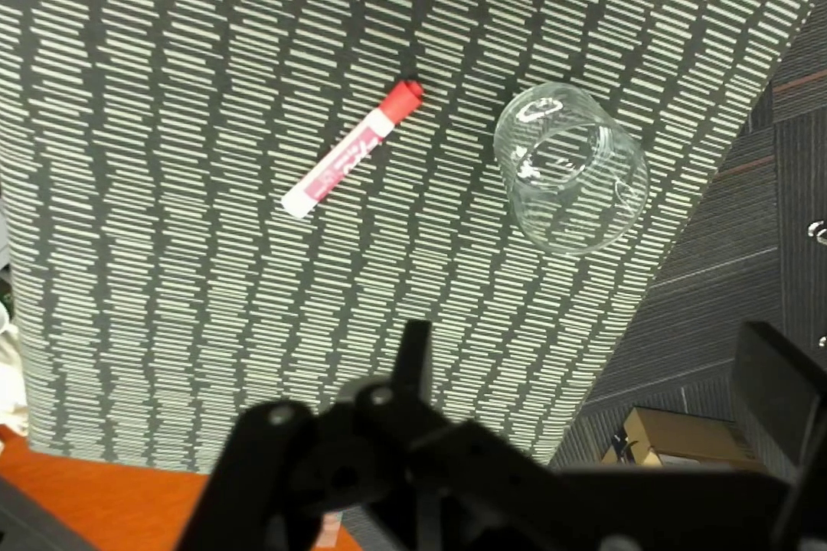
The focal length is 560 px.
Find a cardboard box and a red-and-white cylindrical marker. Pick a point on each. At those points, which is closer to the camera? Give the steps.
Cardboard box: pixel (660, 437), depth ≈ 134.6 cm
Red-and-white cylindrical marker: pixel (401, 102), depth ≈ 34.9 cm
Depths: 34.9 < 134.6
Closer to the camera: red-and-white cylindrical marker
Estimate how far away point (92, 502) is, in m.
1.37
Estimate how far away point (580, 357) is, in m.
0.51
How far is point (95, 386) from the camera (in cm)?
45.6
